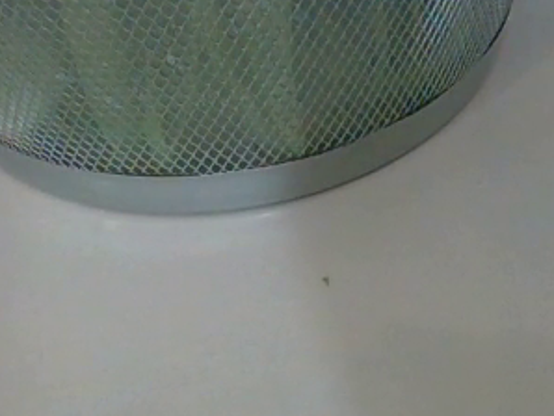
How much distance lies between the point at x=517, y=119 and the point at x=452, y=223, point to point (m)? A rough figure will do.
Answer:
0.05 metres.
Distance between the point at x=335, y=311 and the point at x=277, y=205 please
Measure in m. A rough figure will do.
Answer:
0.04 metres.
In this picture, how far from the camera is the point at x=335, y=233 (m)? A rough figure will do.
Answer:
0.21 metres.
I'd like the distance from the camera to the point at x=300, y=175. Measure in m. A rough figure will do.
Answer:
0.21 metres.
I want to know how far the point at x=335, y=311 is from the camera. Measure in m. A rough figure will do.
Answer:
0.19 metres.
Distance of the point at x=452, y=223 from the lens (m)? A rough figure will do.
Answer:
0.21 metres.
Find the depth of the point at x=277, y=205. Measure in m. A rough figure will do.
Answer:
0.22 metres.
